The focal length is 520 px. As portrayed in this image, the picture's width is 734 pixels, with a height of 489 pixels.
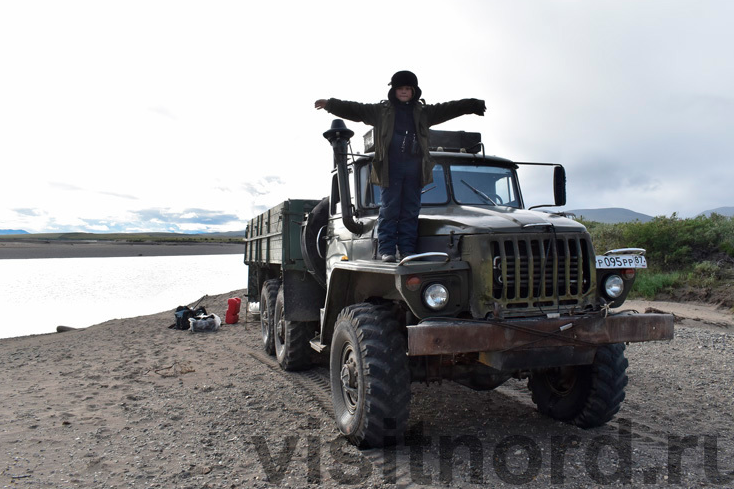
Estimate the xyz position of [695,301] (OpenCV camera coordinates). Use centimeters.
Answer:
(792, 137, 1253)

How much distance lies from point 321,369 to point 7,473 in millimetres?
3966

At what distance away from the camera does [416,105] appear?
15.6 ft

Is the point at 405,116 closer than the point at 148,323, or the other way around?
the point at 405,116

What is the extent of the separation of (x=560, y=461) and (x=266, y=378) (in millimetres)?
4120

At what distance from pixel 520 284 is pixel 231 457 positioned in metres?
2.67

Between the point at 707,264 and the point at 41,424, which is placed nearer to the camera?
the point at 41,424

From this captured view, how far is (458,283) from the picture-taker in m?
3.98

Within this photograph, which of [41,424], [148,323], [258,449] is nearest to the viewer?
[258,449]

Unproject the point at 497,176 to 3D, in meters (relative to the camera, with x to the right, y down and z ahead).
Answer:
(1.40, -0.73, 5.58)

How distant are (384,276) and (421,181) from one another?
2.95 ft

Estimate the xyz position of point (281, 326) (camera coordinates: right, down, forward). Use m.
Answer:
(-1.26, 1.21, 7.77)

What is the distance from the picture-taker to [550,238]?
4.02m

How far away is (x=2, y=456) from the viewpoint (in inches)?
173

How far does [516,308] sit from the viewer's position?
3.91 meters

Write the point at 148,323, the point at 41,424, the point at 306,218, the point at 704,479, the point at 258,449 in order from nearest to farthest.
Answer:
the point at 704,479
the point at 258,449
the point at 41,424
the point at 306,218
the point at 148,323

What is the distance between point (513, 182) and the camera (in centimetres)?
567

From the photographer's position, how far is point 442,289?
3874 millimetres

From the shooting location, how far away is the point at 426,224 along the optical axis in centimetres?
457

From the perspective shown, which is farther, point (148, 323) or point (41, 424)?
point (148, 323)

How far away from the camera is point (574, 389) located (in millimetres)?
4663

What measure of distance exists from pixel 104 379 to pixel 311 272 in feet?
10.8

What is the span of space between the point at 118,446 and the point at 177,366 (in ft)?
10.8
